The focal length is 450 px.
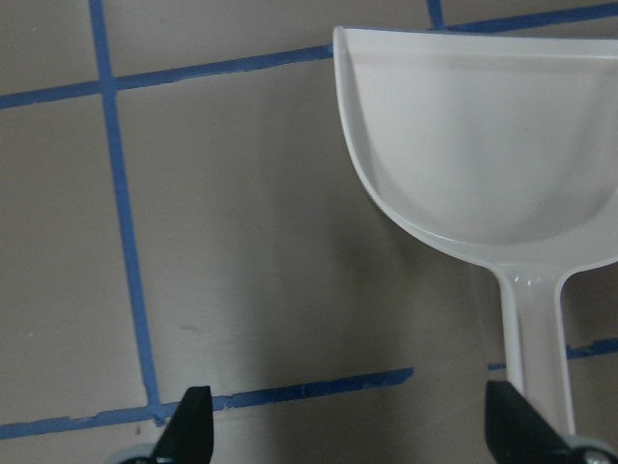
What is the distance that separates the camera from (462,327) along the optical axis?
12.53 inches

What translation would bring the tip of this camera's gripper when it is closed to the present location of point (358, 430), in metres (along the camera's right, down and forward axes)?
(0.021, 0.082, 0.157)

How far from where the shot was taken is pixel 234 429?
320mm

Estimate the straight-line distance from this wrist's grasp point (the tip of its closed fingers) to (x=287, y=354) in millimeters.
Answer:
166

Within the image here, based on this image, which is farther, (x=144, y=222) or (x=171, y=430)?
(x=144, y=222)

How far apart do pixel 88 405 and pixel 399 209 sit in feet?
0.868

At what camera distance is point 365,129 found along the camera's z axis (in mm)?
320

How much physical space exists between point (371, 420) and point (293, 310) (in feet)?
0.311

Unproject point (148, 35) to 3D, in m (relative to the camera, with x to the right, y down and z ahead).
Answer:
(-0.121, -0.147, 0.332)

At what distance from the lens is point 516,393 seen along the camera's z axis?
13.3cm

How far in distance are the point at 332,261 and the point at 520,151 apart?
0.156 metres

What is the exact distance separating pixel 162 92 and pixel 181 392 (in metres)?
0.219

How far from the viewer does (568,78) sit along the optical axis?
0.319 meters

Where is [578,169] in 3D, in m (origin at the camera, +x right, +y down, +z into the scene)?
(0.190, -0.045, 0.317)

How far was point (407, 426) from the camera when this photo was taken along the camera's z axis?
0.317m

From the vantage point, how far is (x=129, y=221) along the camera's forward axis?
327mm

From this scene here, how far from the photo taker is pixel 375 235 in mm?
322

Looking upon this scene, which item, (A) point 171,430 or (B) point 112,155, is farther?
(B) point 112,155

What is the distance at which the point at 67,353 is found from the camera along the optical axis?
1.065 feet

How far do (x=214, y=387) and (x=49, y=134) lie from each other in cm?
22.2

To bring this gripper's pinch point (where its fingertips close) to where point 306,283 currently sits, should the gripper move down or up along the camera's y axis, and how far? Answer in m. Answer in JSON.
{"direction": "up", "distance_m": 0.021}

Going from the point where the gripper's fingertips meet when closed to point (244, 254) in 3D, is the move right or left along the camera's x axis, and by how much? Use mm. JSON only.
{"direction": "left", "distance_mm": 61}

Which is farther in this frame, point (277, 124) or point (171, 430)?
point (277, 124)

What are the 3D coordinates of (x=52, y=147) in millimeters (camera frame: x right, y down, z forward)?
(-191, -64, 330)

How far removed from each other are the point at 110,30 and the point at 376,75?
7.88 inches
